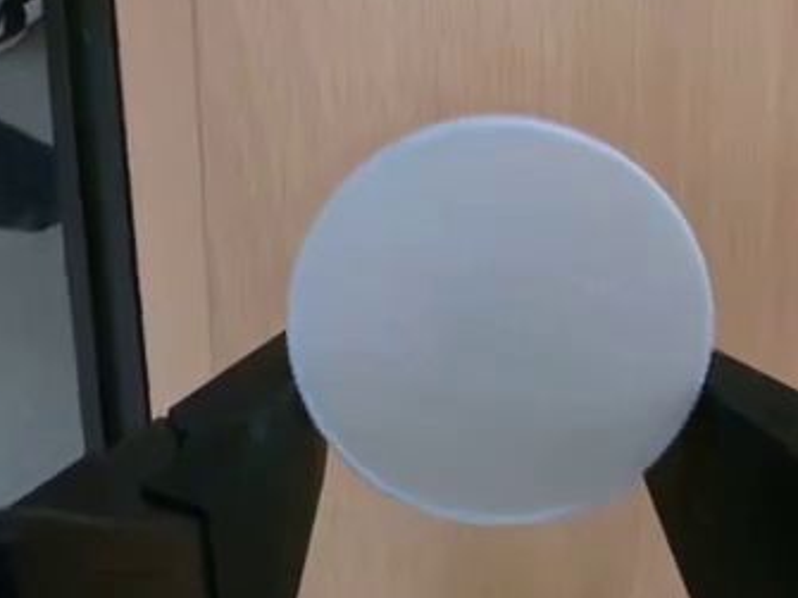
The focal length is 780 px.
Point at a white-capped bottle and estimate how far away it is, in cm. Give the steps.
Pixel: (503, 318)
Edge pixels: (287, 319), (713, 319)
Size in the image = 713 − 287 = 426 px
Real size ≈ 4.4 cm
Depth = focal length × real size / size in the image = 780 × 4.4 / 426 = 8.1 cm
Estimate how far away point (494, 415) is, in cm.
8.0
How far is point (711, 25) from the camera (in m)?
0.138
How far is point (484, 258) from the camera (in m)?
0.079
